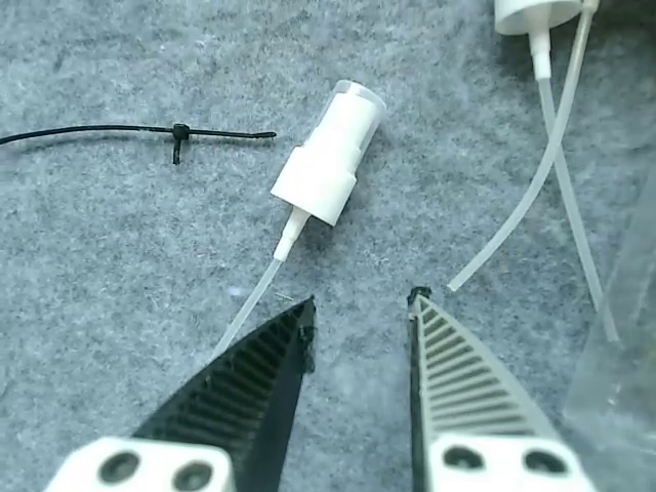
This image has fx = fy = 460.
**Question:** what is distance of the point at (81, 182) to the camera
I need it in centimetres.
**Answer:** 17.8 centimetres

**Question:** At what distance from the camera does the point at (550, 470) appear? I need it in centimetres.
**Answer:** 7.2 centimetres

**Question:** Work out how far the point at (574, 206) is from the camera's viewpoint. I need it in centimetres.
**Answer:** 14.3 centimetres

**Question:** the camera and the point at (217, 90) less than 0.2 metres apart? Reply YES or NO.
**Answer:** YES

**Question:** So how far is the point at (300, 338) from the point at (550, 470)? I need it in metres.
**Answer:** 0.069 metres

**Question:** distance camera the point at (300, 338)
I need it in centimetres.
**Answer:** 12.6 centimetres

